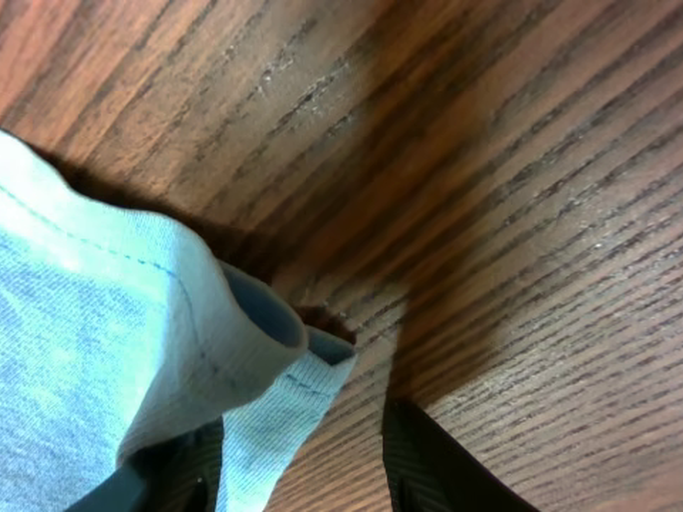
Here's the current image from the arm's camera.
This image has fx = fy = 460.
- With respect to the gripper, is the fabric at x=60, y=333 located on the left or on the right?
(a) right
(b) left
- (b)
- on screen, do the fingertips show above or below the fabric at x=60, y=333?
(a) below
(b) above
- (a)
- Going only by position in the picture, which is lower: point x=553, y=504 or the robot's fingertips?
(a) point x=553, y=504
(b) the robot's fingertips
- (a)
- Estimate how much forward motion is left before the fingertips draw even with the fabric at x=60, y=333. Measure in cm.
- 0.6 centimeters.
